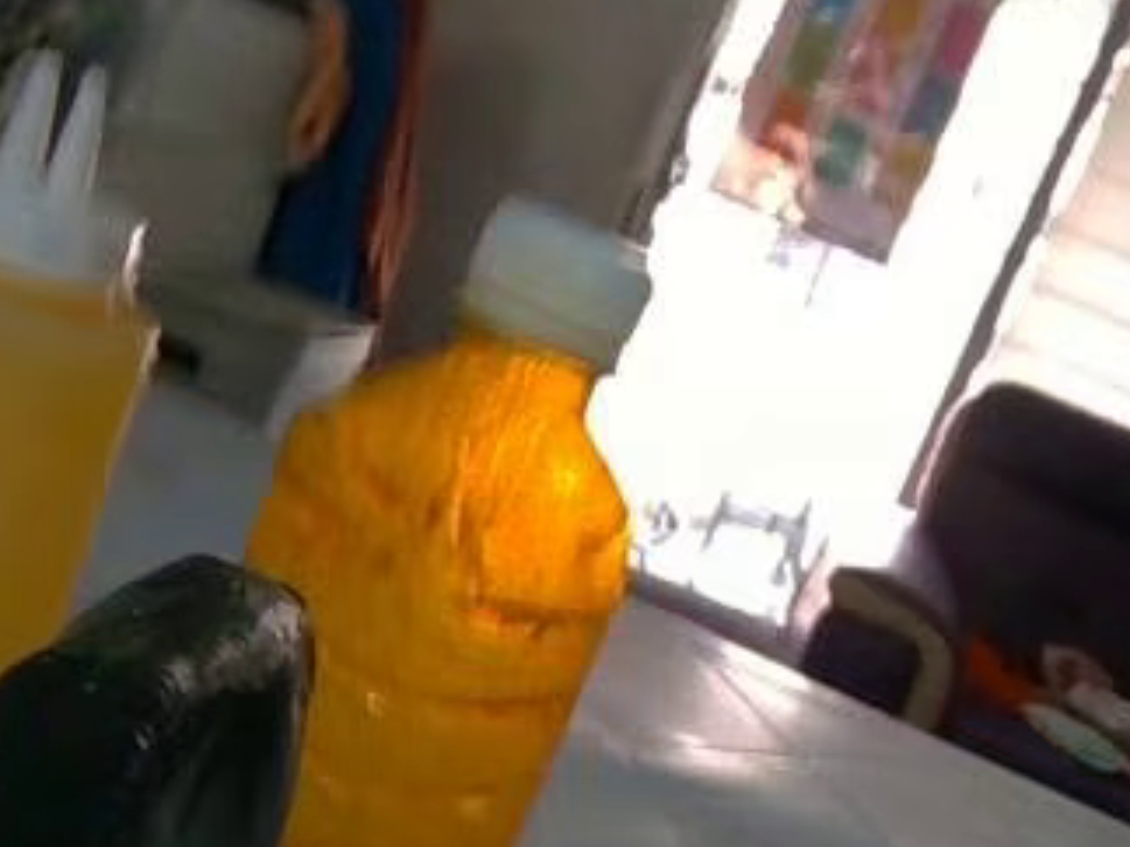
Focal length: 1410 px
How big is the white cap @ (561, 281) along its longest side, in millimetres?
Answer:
28
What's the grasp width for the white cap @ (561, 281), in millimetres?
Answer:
20
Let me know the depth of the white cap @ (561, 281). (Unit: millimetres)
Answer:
219
